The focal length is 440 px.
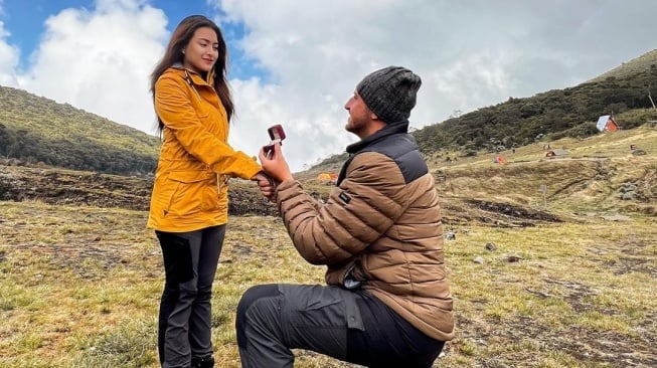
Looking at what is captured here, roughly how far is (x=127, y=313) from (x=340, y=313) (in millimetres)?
3981

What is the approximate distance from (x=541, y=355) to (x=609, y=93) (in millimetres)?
61518

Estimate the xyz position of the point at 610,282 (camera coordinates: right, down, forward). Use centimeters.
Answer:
(519, 181, 806)

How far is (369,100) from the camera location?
2.33 meters

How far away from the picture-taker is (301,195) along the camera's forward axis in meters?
2.34

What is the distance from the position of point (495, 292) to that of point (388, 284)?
218 inches

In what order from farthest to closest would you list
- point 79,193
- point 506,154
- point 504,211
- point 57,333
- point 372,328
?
point 506,154 > point 504,211 > point 79,193 > point 57,333 > point 372,328

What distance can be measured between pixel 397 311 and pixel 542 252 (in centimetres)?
1013

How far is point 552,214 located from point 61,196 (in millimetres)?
19223

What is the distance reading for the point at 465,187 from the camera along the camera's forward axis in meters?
29.3

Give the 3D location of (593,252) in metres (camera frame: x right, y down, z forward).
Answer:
(6.76, 1.76, 11.20)

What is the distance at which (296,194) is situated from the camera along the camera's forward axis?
235 cm

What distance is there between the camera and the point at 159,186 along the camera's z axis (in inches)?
121

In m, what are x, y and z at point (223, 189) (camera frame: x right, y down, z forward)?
(-0.79, 0.04, 3.29)

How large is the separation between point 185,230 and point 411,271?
5.51 feet

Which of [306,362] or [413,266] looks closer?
[413,266]

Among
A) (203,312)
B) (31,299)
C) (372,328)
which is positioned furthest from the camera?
(31,299)

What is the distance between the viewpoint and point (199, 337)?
345 centimetres

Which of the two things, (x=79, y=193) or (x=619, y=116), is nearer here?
(x=79, y=193)

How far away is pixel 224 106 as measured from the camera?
3.55 meters

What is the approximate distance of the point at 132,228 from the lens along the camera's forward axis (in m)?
10.7

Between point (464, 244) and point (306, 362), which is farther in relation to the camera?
point (464, 244)

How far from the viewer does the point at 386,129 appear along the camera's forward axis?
7.57ft
